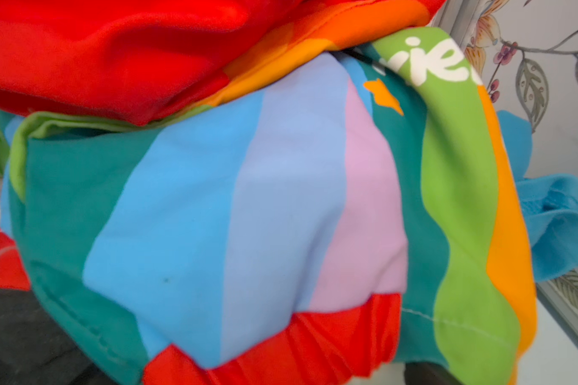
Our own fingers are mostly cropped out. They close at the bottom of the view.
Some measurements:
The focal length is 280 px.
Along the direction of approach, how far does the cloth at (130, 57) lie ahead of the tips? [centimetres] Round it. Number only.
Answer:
3
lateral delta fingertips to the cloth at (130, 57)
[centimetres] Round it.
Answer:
left by 4
